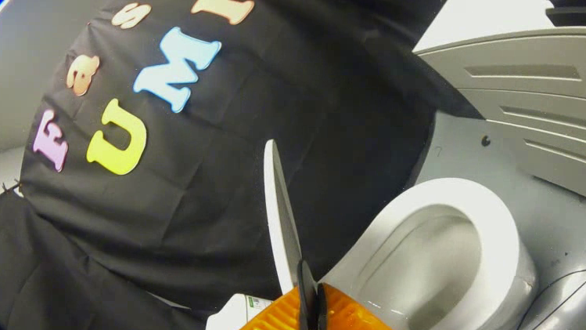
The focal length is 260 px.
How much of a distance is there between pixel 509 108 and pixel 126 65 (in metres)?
1.333

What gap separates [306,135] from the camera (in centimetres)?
106.4

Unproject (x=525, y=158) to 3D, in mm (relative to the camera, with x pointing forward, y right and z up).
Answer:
(449, 579, 31)

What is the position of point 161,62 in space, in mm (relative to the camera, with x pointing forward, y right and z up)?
(923, -572, 510)

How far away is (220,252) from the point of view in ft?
3.361

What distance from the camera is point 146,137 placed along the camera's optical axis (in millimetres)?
939

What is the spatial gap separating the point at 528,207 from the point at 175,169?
1.284 meters

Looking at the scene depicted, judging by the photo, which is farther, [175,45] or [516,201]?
[175,45]

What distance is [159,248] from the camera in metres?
0.963

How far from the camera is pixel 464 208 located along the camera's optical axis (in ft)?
1.010

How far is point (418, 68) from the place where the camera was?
3.478ft

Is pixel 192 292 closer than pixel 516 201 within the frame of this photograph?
No

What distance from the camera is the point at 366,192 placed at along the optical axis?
44.82 inches

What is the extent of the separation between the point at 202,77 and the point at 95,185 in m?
0.715

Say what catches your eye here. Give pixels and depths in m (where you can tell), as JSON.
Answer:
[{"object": "white oval toilet seat", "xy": [491, 216], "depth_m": 0.253}, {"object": "black cloth booth wall", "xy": [178, 201], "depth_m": 0.980}, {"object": "thin white plastic toilet lid", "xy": [281, 216]}, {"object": "grey moulded floor", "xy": [577, 232]}, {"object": "grey ribbed panel", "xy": [553, 114]}, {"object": "pale bowl", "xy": [428, 271]}]

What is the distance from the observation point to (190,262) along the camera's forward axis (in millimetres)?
995

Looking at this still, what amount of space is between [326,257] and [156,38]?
1406 mm
